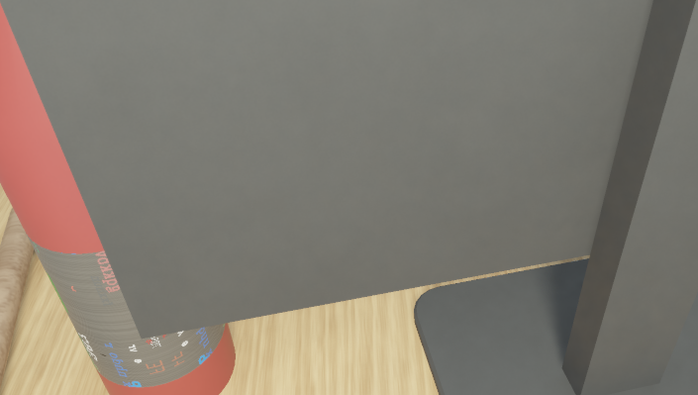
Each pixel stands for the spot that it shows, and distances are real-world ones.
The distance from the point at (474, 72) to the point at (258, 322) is 284 mm.
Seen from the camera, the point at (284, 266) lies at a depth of 325 mm.
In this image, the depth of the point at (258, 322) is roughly 488 mm.
